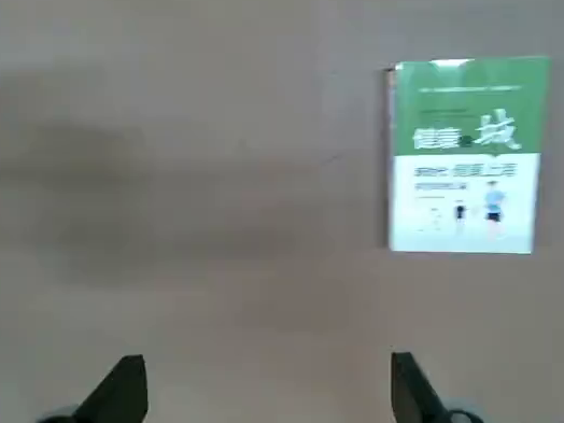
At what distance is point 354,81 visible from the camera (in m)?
0.544

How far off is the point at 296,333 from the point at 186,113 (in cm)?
36.1

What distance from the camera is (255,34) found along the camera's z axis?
0.549m

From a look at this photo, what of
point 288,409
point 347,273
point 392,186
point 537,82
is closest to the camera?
point 537,82

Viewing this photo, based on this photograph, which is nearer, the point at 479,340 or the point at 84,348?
the point at 479,340

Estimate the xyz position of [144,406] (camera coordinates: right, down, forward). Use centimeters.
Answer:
(-4.6, 6.6, 14.2)

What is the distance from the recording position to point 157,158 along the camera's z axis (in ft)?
1.981

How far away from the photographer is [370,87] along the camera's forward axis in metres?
0.543

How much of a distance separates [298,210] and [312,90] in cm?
16.5

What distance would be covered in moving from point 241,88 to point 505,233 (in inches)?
15.49

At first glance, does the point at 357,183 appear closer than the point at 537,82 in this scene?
No

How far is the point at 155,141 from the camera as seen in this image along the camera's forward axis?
59.9 cm

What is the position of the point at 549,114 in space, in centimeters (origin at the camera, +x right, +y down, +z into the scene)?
(34.3, -12.4, 51.9)

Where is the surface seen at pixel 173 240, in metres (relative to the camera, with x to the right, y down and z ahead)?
(-0.161, 0.043, 0.629)

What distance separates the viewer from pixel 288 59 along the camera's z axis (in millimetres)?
551

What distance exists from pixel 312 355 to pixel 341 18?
48.3 cm

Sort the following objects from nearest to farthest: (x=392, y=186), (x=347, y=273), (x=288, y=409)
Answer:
(x=392, y=186) < (x=347, y=273) < (x=288, y=409)

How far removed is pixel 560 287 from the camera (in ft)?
1.859

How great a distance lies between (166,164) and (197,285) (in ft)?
0.619

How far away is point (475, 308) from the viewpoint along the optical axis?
23.17 inches

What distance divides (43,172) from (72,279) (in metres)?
0.171

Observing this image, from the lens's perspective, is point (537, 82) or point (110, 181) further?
point (110, 181)

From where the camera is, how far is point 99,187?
0.625m
